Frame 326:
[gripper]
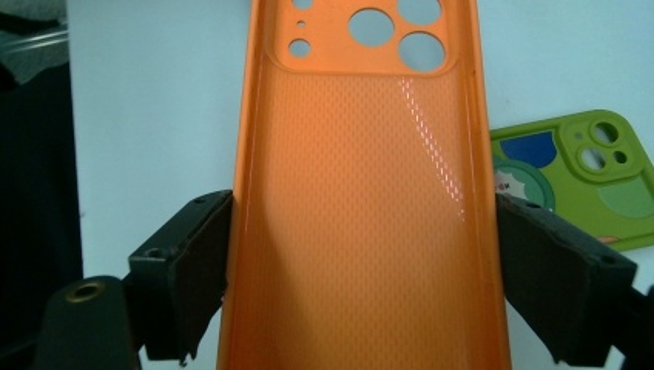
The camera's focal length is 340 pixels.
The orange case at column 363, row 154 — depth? 3.8 in
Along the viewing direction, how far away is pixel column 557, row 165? 6.8 in
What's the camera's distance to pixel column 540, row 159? 6.8 in
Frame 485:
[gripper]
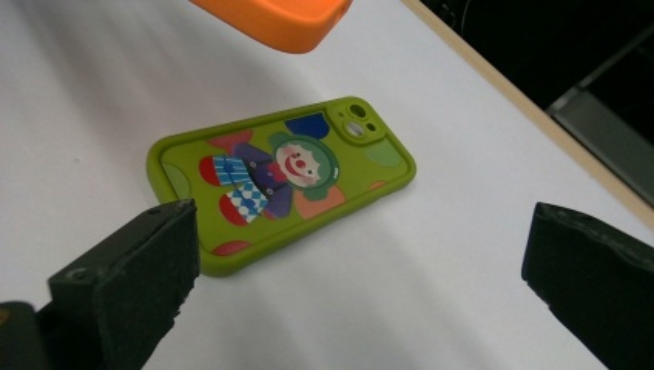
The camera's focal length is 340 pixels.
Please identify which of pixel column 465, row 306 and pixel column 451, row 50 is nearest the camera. pixel column 465, row 306
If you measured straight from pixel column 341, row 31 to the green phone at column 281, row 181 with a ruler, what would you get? 7.5 in
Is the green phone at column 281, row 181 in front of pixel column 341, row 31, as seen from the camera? yes
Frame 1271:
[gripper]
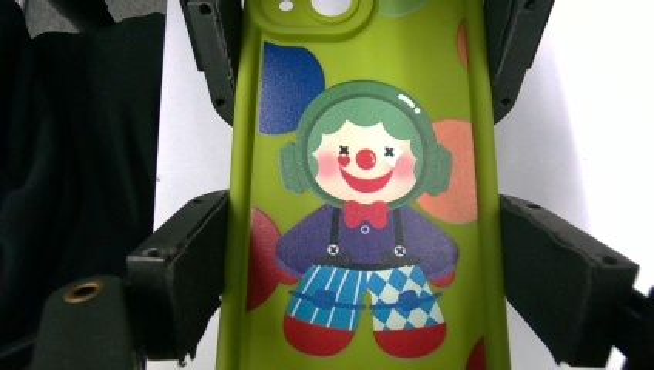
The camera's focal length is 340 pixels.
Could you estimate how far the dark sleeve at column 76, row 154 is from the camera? 10.2 in
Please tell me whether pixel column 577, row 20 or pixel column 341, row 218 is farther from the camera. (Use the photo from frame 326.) pixel column 577, row 20
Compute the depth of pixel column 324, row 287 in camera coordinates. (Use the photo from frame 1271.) 3.0 in
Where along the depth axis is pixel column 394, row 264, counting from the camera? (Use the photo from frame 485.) 7.3 in
